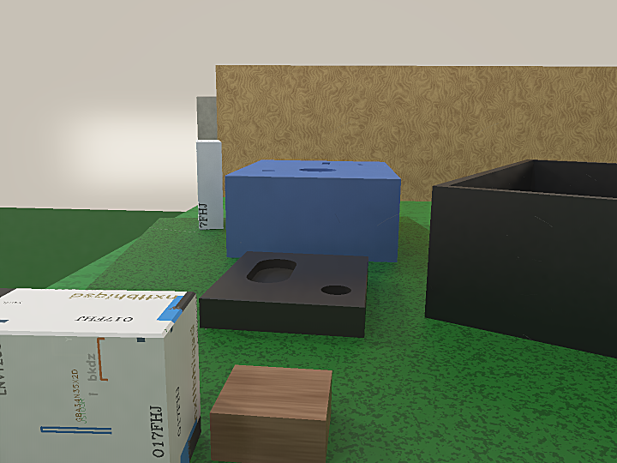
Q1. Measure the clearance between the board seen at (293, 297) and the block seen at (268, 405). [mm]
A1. 69

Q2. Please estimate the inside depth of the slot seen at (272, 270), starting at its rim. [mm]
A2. 6

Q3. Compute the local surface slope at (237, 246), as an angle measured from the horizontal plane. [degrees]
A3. 90

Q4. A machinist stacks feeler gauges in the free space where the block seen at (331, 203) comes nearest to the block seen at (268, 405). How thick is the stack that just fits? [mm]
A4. 213

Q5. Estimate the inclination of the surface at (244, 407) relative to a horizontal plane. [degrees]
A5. 0

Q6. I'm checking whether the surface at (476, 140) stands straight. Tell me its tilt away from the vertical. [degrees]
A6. 0

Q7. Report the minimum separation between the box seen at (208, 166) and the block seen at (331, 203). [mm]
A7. 28

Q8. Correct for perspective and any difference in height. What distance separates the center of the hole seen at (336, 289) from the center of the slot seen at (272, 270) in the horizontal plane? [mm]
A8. 52

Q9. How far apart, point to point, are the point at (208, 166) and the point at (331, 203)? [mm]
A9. 159

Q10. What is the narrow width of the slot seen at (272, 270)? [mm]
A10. 25

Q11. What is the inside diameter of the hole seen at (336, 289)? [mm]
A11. 16

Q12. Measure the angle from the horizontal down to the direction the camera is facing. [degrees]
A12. 12

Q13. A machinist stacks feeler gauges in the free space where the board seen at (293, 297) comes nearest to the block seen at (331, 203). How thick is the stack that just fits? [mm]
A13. 43

